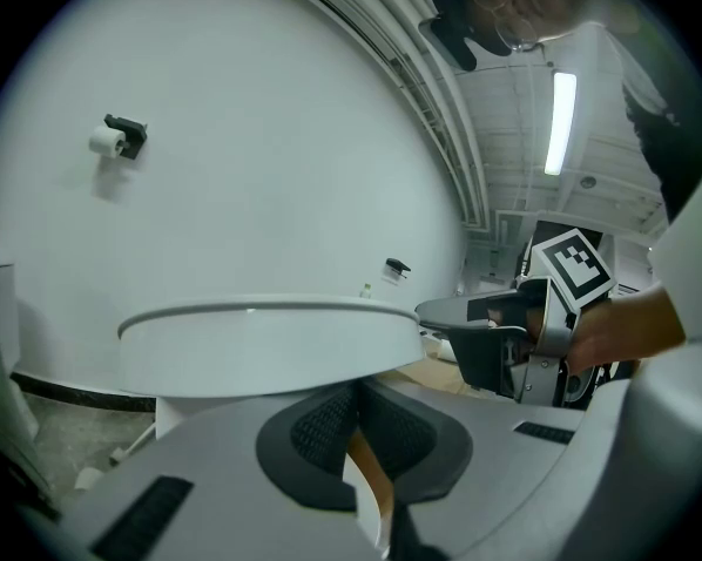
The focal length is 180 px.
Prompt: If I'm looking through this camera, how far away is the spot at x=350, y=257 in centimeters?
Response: 113.8 cm.

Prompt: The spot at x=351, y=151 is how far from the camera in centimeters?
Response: 97.0 cm.

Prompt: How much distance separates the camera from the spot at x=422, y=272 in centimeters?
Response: 197.8 cm.

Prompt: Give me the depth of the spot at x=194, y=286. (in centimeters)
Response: 56.7 cm.

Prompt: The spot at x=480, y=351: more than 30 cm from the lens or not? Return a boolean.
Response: False

